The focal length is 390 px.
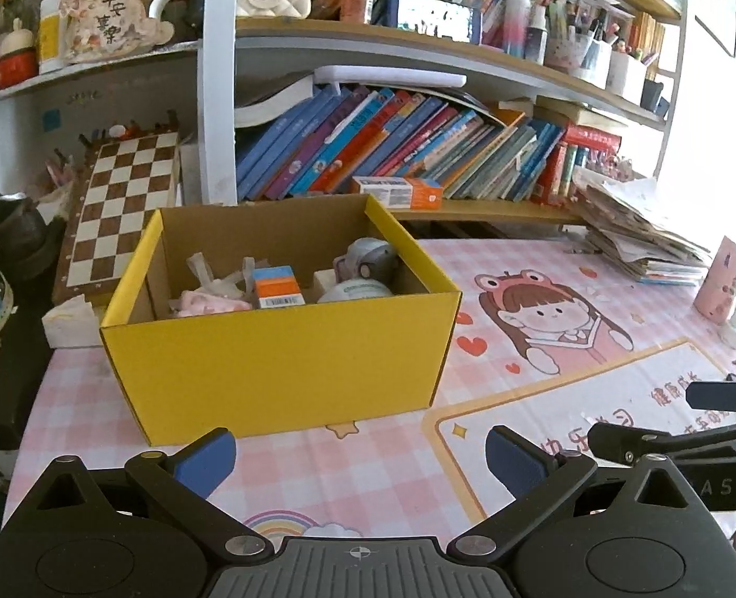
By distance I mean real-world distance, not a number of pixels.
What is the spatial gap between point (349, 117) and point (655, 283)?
65.0cm

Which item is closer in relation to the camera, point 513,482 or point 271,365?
point 513,482

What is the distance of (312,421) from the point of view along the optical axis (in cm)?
29.2

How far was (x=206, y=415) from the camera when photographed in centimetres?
25.8

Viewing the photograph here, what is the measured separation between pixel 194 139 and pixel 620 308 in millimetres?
707

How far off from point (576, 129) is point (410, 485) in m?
0.810

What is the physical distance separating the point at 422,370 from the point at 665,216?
77.4 cm

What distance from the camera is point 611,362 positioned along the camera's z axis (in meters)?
0.406

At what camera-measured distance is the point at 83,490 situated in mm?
62

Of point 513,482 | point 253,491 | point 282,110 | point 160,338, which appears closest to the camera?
point 513,482

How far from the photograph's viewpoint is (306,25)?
42.0 cm

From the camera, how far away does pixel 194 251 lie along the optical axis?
399mm

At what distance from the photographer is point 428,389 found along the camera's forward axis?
0.312m

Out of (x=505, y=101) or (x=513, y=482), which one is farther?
(x=505, y=101)

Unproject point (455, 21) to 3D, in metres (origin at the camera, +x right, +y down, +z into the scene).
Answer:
(0.139, -0.448, 0.503)

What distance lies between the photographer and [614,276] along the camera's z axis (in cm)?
62.7

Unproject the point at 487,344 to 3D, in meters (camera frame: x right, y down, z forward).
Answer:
(0.130, 0.048, 0.413)

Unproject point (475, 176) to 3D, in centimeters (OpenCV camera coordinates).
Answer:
(20.4, -23.6, 70.5)

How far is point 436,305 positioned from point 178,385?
182 mm

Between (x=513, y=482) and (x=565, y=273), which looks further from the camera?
(x=565, y=273)

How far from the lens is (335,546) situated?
0.185ft

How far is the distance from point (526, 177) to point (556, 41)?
299 millimetres

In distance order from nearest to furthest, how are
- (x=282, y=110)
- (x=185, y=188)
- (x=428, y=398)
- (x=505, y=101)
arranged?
(x=428, y=398), (x=282, y=110), (x=185, y=188), (x=505, y=101)
